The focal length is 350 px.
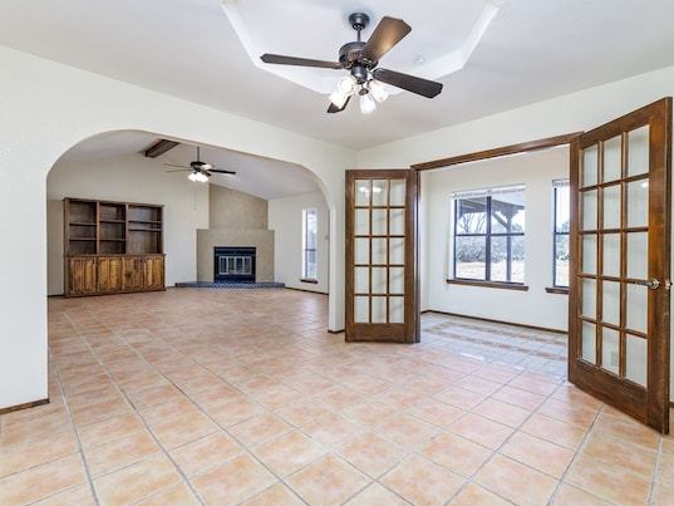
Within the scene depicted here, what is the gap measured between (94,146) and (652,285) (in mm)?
8505

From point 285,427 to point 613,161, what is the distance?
311cm

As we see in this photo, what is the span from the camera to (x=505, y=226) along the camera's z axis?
17.6ft

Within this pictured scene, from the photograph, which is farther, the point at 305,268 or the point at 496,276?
the point at 305,268

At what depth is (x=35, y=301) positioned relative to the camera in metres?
2.75

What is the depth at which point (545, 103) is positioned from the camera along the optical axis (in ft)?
10.2

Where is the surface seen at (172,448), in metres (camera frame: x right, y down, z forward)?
(-0.95, 1.15, 2.15)

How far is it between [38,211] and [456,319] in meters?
5.16

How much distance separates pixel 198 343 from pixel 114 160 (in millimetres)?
6699

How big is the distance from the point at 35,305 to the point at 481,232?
5.45 metres

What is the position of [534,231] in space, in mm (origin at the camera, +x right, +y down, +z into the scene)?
(2838, -307, 4858)

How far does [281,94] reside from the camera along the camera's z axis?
3.19 m

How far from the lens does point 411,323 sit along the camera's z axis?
4251 millimetres

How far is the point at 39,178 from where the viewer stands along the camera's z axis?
2.72 meters

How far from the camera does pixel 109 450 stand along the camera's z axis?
7.10 ft

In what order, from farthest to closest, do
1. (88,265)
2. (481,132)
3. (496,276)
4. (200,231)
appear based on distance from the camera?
(200,231), (88,265), (496,276), (481,132)

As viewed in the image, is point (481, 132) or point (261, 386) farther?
point (481, 132)

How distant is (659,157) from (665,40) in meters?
0.78

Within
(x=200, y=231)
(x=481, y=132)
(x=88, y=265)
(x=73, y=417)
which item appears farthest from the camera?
(x=200, y=231)

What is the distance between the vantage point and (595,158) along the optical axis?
2737 mm

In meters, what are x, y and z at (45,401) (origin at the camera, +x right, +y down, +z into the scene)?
(-2.15, 1.10, 2.79)

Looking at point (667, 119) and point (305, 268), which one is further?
point (305, 268)

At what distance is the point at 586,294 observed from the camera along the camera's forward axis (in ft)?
9.28
